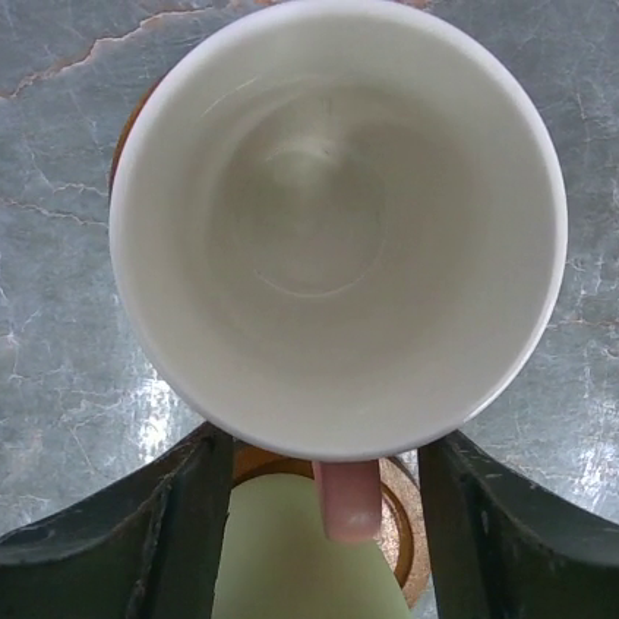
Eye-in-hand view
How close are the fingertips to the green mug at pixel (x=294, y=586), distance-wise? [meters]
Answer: That's about 0.040 m.
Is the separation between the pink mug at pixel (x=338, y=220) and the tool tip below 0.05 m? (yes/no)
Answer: no
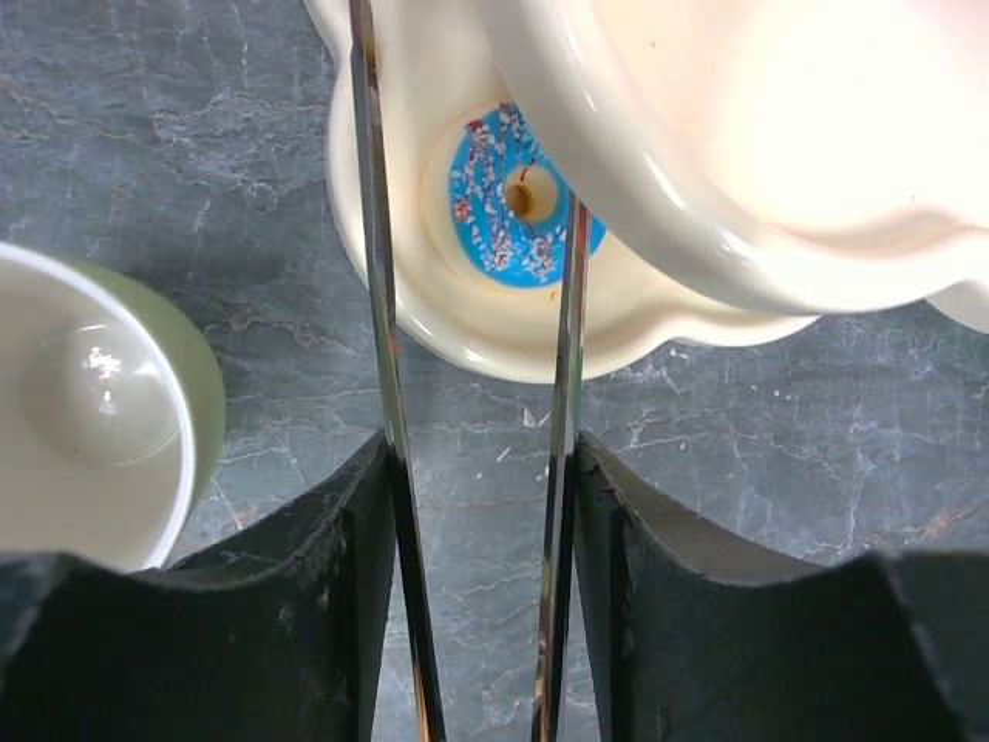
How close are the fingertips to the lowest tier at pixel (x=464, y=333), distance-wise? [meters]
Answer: That's about 0.083 m.
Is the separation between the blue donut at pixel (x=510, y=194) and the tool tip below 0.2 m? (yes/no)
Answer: yes
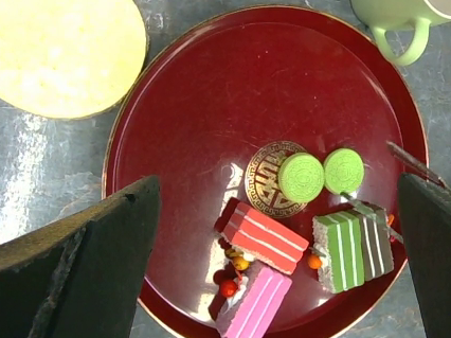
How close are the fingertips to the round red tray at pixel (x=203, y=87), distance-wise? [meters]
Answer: That's about 0.213 m.
